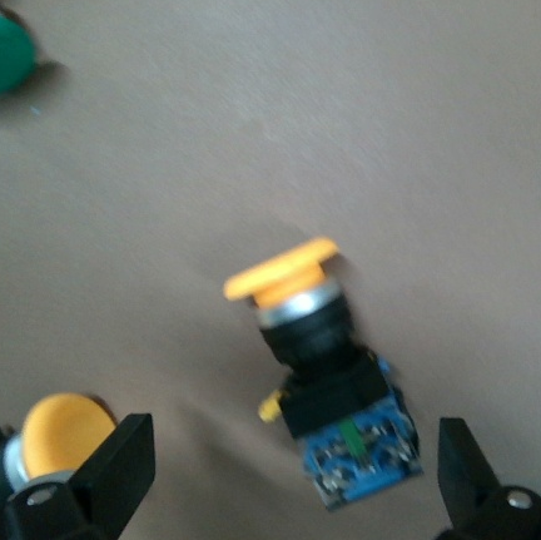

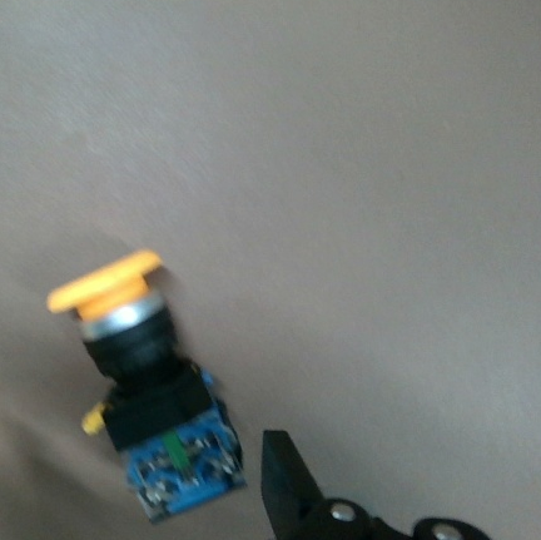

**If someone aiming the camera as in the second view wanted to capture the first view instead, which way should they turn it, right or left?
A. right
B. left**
B

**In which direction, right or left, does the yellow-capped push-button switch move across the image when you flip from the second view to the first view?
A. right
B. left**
A

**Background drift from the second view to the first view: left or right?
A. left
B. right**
B

